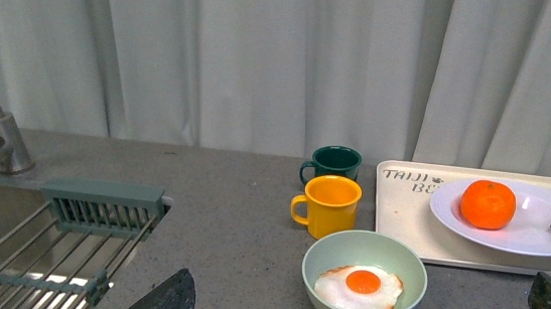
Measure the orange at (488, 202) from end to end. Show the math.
Physical size: about 6.9 cm
Edges: (488, 180), (488, 228)
Apparent size = 228 - 180 = 48 px
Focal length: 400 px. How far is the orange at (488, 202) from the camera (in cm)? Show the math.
Depth = focal length * physical size / apparent size = 400 * 6.9 / 48 = 57.5 cm
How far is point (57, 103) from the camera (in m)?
0.779
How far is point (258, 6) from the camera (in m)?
0.628
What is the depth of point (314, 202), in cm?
52.4
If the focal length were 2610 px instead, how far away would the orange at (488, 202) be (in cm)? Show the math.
Depth = focal length * physical size / apparent size = 2610 * 6.9 / 48 = 375.2 cm
